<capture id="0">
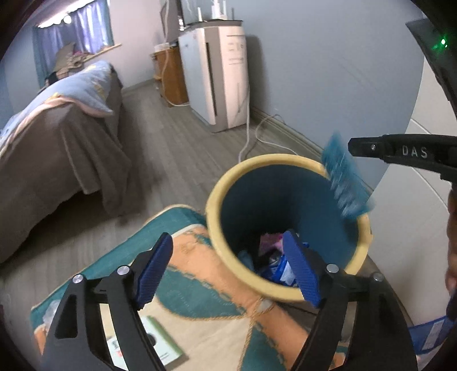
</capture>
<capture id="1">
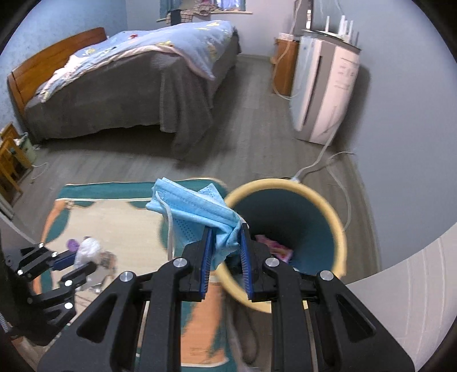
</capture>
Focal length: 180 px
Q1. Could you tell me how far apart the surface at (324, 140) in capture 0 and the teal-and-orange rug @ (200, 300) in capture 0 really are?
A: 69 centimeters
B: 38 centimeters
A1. A: 69 centimeters

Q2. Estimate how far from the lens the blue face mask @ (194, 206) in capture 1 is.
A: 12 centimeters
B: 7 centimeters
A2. A: 12 centimeters

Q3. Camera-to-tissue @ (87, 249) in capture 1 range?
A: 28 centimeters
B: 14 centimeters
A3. B: 14 centimeters

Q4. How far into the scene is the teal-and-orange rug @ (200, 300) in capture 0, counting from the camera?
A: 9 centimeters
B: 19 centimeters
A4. B: 19 centimeters

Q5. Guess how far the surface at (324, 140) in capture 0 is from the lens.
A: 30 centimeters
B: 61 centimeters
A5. B: 61 centimeters

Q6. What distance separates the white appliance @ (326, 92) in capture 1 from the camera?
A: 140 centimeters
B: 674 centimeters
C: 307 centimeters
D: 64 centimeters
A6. D: 64 centimeters

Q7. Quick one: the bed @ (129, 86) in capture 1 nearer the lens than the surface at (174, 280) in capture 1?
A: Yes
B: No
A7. B: No

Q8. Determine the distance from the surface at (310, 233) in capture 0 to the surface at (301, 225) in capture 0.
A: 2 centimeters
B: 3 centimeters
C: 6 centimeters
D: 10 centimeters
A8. B: 3 centimeters

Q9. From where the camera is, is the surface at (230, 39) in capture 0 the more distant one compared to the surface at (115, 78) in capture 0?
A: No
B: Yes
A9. A: No

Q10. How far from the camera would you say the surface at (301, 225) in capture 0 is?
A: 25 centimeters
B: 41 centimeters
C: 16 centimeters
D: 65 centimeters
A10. B: 41 centimeters

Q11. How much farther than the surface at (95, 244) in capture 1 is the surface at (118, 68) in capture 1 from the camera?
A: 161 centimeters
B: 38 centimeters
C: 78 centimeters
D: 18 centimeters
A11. B: 38 centimeters

